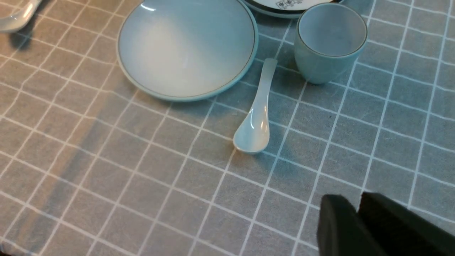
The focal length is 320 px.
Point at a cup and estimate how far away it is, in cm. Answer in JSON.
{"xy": [332, 30], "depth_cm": 37.7}
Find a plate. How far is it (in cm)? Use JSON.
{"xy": [187, 44], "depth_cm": 42.8}
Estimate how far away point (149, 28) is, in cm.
43.8
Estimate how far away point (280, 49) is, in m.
0.428
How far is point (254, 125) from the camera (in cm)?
38.0
